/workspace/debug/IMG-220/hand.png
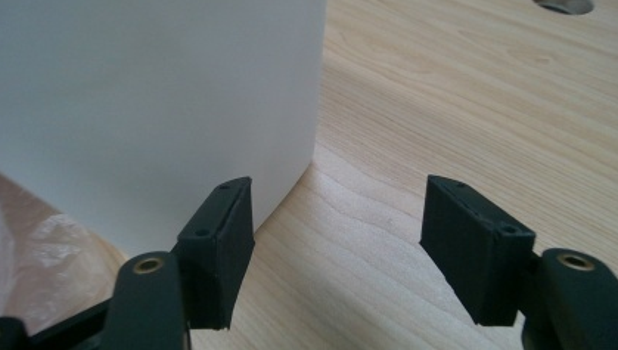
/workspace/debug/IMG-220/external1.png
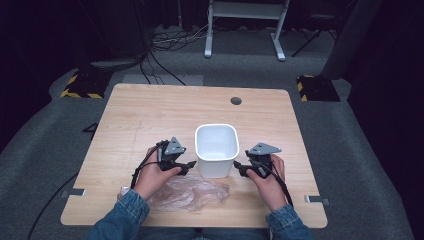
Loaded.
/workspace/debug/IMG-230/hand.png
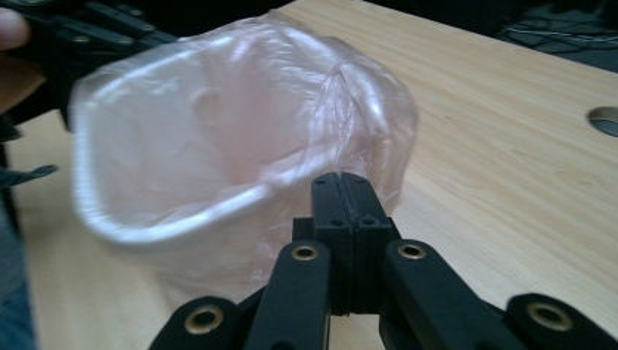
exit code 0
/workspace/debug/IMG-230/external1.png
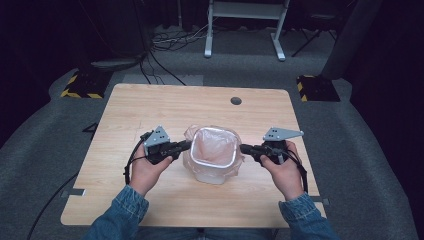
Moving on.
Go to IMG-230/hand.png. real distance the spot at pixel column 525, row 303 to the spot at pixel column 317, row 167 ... 4.1 inches.
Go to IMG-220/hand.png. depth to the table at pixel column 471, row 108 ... 7.9 inches.
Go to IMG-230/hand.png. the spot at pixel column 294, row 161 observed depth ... 6.1 inches.
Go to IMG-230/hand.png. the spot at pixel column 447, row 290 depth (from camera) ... 2.4 inches.
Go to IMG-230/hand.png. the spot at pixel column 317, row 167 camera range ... 6.0 inches.
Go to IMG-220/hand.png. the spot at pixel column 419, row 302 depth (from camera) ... 5.3 inches.
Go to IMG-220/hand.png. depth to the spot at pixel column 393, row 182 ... 6.6 inches.
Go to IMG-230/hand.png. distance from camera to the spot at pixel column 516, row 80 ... 15.0 inches.
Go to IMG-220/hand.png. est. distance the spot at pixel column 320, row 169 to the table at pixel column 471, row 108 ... 4.2 inches.
